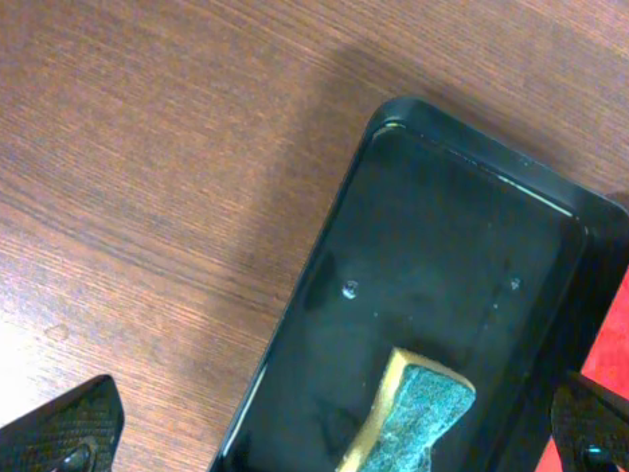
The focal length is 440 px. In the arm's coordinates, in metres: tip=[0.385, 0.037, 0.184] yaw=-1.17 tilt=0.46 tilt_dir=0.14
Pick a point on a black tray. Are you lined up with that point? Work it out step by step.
Black tray: at (488, 280)
Where the gripper would land: (298, 291)
Offset right in the picture ≈ 0.130 m
Offset up in the picture ≈ 0.007 m
Picture right, in the arm's axes = (cos(yaw), sin(yaw)) = (cos(-1.17), sin(-1.17)) = (0.390, -0.921)
Picture up, in the arm's axes = (-sin(yaw), cos(yaw)) = (0.921, 0.390)
Move = offset right × picture right + offset up × picture up = 0.130 × (0.390, -0.921) + 0.007 × (0.921, 0.390) = (0.057, -0.117) m
Goal = tip + move = (0.385, 0.037) + (0.057, -0.117) = (0.442, -0.080) m
Length of the move = √(0.057² + (-0.117)²) = 0.130 m
Lined up (within 0.02 m)? 0.130 ≥ 0.02, so no
